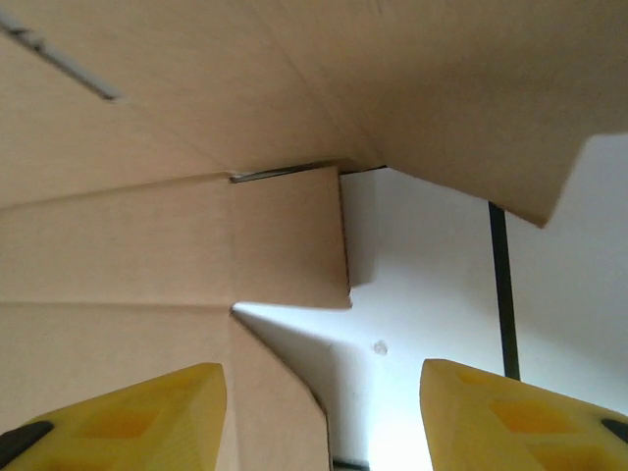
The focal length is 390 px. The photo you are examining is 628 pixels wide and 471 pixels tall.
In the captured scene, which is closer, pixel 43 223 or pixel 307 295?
pixel 307 295

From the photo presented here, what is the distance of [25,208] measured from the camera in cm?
20.2

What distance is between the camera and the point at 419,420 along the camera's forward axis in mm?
119

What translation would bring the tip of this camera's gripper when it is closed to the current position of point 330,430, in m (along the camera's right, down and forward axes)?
(0.004, 0.031, 0.039)

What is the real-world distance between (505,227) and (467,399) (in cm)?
5.4

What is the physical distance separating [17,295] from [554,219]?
0.255 metres

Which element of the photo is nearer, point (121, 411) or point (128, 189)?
point (121, 411)

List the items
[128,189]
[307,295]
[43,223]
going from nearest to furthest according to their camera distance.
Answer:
1. [307,295]
2. [128,189]
3. [43,223]

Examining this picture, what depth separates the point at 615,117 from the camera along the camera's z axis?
0.092m

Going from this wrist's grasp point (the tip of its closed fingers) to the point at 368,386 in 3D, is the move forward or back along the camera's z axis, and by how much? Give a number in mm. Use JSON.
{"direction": "forward", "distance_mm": 32}

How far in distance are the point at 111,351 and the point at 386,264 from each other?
13.8 cm

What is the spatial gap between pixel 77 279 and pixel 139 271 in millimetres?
44

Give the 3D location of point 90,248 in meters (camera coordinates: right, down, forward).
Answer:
(-0.105, 0.004, 0.182)

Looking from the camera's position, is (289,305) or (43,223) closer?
(289,305)

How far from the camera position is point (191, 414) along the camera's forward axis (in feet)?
0.238

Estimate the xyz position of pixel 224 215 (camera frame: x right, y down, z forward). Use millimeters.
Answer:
(-34, -9, 147)

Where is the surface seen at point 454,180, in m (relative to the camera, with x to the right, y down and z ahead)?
(0.040, -0.017, 0.110)

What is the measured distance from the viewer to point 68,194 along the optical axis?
0.182m

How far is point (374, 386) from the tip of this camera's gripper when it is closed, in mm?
38

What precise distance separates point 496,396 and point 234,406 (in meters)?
0.108

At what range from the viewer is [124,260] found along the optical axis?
0.565 ft

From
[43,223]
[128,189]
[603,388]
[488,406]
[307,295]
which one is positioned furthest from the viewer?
[43,223]

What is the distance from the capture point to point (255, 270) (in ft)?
0.466

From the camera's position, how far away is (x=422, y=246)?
0.379 feet

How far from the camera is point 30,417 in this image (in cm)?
21.1

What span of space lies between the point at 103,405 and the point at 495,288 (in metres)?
0.098

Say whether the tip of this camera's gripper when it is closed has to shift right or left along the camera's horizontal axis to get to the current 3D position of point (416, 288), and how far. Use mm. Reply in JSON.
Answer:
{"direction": "right", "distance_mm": 29}
